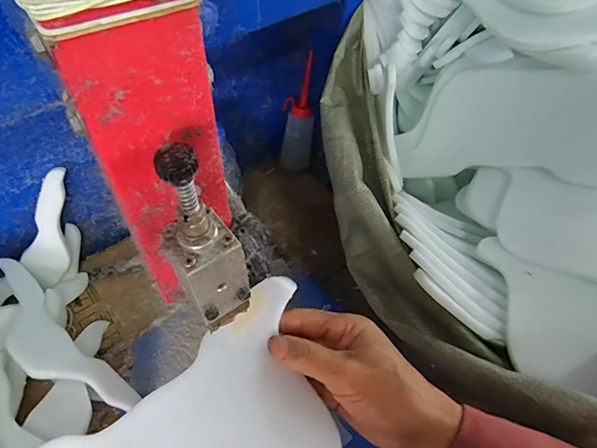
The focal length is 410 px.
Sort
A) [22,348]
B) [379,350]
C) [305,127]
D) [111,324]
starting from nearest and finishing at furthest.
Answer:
[379,350] → [22,348] → [111,324] → [305,127]

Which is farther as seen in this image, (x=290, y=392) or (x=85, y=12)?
(x=290, y=392)

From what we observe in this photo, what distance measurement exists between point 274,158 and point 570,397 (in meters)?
0.53

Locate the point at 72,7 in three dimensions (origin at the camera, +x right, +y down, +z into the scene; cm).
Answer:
(-7.6, -7.2, 12.9)

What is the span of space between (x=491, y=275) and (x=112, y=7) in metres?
0.41

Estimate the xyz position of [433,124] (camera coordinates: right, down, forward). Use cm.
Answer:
(16.1, -12.1, 51.1)

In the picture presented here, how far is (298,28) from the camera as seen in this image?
1.797ft

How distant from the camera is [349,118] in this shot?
1.557ft

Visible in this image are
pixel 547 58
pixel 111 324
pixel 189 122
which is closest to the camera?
pixel 189 122

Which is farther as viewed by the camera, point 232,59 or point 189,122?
point 232,59

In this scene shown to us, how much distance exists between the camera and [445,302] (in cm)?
36.5

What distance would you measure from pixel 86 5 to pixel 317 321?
257 millimetres

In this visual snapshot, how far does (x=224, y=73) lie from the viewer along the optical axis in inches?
21.36

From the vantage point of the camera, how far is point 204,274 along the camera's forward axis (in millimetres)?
216

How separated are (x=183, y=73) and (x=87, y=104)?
0.04m

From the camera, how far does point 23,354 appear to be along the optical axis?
0.41 meters

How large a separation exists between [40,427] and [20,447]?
24 mm

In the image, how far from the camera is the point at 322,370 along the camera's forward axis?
0.959ft

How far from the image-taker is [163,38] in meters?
0.16

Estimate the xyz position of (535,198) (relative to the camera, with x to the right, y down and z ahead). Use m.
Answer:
(0.246, -0.027, 0.452)

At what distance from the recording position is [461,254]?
42.8cm

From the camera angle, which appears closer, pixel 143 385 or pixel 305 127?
pixel 143 385
